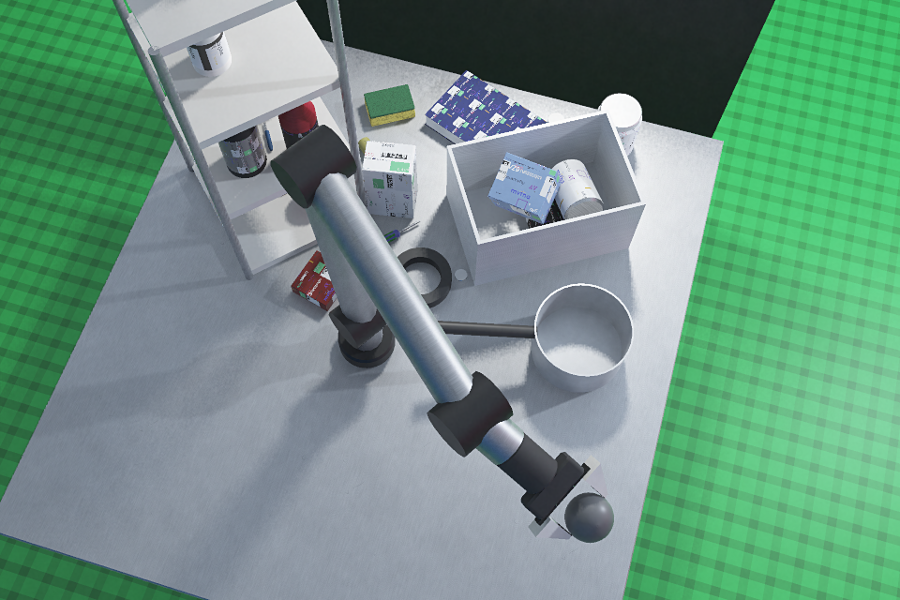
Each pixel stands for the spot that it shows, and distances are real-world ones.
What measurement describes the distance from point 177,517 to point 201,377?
24.7cm

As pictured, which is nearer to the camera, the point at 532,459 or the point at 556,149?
the point at 532,459

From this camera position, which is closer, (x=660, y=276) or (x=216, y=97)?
(x=216, y=97)

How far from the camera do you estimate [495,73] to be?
2295mm

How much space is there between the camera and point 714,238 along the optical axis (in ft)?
8.37

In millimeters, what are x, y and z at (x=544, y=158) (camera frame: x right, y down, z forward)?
(177, -266, 1859)

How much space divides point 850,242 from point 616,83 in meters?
0.82

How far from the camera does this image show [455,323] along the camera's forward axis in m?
1.66

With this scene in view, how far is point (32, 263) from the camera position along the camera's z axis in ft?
8.21

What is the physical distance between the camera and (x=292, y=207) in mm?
1859

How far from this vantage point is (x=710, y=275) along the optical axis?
2508 millimetres

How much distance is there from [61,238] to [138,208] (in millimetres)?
205

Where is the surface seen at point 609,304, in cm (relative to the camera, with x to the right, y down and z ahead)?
(28.1, 0.7, 173.9)

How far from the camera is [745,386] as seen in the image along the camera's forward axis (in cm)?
239.1

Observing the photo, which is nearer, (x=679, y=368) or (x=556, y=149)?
(x=556, y=149)

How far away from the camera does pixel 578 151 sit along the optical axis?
6.131 ft

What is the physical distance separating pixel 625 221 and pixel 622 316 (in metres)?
0.17
